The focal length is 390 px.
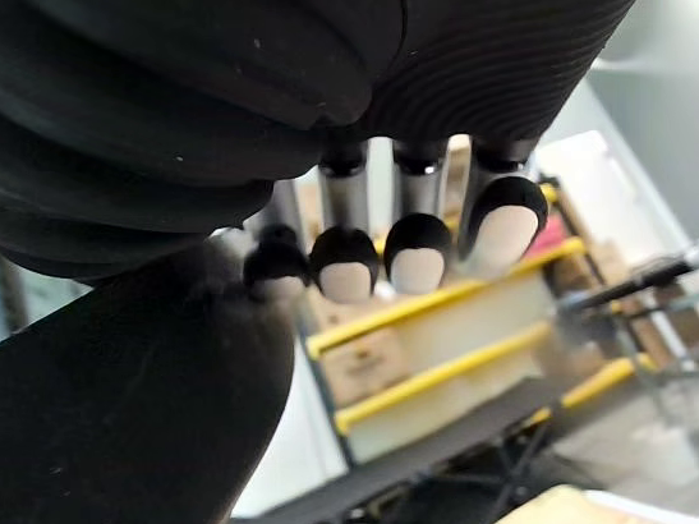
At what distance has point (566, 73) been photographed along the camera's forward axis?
7.4cm

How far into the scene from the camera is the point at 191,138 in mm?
52

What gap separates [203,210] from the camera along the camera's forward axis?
0.07m

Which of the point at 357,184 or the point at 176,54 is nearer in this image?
the point at 176,54

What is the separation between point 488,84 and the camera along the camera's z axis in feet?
0.24

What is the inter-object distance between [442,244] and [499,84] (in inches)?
2.00

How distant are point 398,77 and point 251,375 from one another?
9.0 cm

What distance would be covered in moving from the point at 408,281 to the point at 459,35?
7.1 cm

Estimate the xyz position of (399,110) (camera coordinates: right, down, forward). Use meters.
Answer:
(0.011, -0.031, 0.082)

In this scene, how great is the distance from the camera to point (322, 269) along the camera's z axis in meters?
0.12

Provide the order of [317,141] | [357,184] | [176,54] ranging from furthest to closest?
[357,184] → [317,141] → [176,54]

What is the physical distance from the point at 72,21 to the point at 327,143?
0.198ft

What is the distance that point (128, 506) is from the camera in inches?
3.25

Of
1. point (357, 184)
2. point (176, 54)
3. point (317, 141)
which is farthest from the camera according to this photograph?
point (357, 184)

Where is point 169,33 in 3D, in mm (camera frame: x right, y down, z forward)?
(-19, -24, 42)

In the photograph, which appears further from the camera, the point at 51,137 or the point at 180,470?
the point at 180,470

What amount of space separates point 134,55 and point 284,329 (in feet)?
0.33

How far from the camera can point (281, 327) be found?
13.2cm

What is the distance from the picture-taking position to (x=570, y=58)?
2.66 inches

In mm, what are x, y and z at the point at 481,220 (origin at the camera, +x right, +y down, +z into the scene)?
(36, -11, 106)

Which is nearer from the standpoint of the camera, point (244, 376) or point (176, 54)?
point (176, 54)

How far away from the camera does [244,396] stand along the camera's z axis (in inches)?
4.37

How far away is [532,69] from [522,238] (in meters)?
0.05
